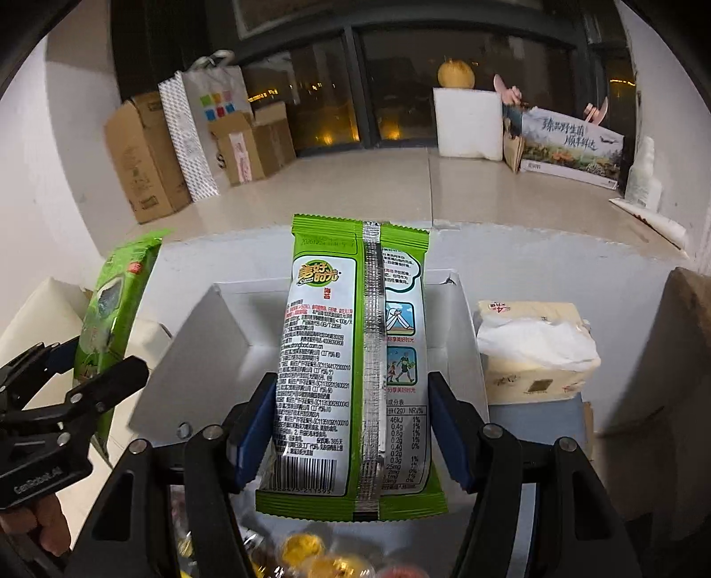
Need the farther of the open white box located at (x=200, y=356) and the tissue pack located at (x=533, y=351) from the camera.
The open white box.
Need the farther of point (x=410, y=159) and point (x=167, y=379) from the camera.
Point (x=410, y=159).
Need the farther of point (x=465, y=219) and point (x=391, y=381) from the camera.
Point (x=465, y=219).
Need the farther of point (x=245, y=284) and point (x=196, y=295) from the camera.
Point (x=196, y=295).
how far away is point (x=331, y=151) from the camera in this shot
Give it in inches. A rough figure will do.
31in.
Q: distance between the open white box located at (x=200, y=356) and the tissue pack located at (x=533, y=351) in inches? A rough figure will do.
14in.
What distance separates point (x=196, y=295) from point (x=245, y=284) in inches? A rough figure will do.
13in.
